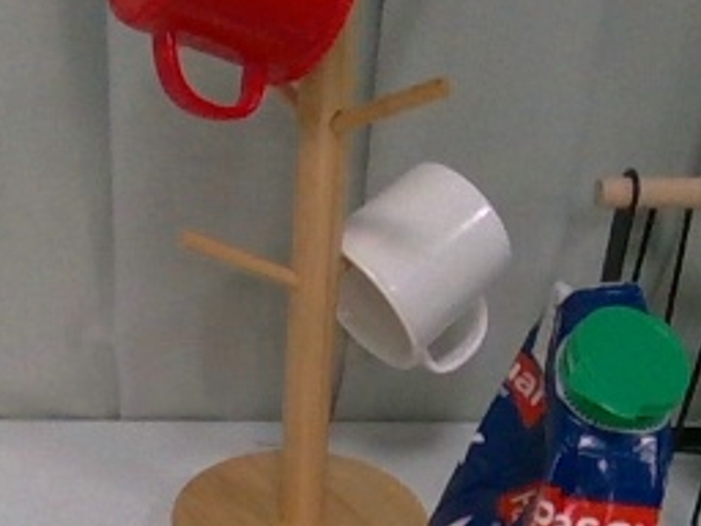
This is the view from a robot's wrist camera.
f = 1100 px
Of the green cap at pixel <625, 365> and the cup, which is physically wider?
cup

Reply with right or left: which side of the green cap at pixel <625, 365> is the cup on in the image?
left

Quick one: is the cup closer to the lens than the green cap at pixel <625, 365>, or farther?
farther

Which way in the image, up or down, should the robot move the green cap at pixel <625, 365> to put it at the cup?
up

